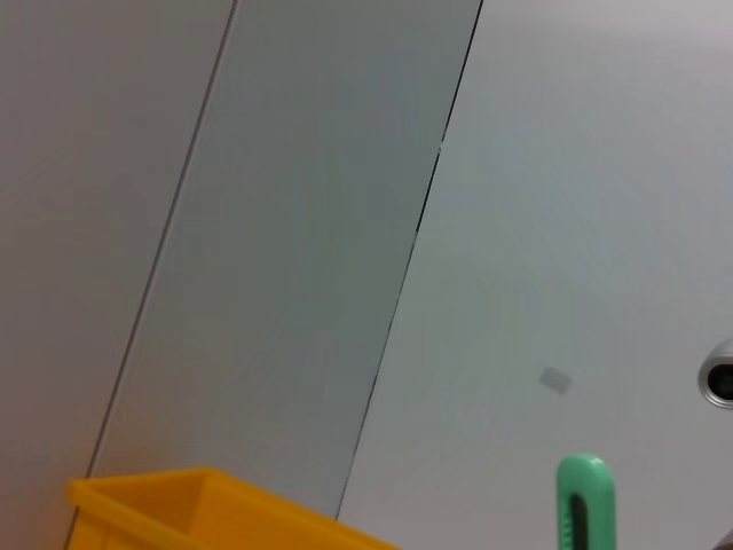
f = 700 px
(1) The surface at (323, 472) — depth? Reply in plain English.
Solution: 76.4 centimetres or so.
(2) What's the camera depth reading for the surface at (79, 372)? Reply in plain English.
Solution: Its depth is about 43.9 centimetres.
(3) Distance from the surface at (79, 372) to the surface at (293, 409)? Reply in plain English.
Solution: About 27.2 centimetres, straight-line.
